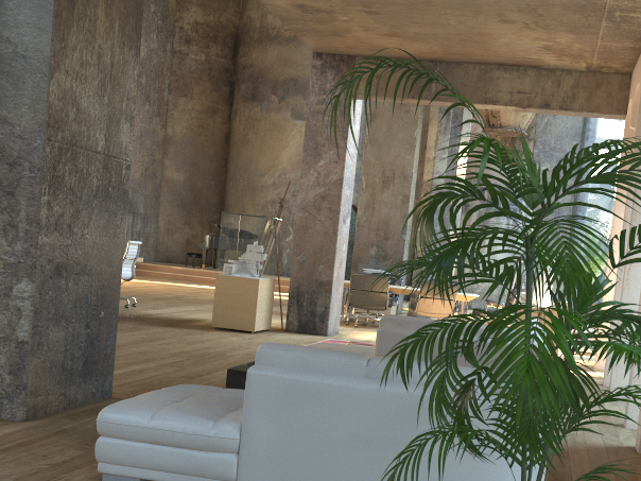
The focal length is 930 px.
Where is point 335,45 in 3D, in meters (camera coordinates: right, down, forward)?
(0.21, -2.52, 12.50)

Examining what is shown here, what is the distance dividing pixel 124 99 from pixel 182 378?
2.47m

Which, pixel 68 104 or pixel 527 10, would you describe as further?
pixel 527 10

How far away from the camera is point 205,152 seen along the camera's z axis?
28802 millimetres

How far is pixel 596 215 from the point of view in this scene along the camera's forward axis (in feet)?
136

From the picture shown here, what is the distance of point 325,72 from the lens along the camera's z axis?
1307 cm

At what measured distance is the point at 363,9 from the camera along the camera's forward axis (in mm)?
10544

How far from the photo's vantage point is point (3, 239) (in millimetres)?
5519

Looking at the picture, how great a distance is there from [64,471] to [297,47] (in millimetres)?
23680

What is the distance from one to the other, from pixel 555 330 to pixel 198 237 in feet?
87.2

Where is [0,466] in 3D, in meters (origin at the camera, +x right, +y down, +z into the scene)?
(-1.51, 1.07, 4.41)

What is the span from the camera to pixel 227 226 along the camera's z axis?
39279 millimetres

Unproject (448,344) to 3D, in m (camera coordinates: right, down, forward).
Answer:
(0.39, 0.32, 2.82)

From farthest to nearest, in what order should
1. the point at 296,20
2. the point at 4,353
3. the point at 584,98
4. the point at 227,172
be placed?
1. the point at 227,172
2. the point at 584,98
3. the point at 296,20
4. the point at 4,353

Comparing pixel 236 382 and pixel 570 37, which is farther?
pixel 570 37

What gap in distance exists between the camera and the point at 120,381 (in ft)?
23.9

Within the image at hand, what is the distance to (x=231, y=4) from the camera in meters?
29.2

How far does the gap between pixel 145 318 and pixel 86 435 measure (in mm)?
7831

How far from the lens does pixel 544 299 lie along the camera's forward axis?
28272mm

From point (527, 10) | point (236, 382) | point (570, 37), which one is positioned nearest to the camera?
point (236, 382)

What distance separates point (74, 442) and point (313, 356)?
166 centimetres

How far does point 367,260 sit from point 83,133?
1427cm

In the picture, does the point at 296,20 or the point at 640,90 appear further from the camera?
the point at 296,20
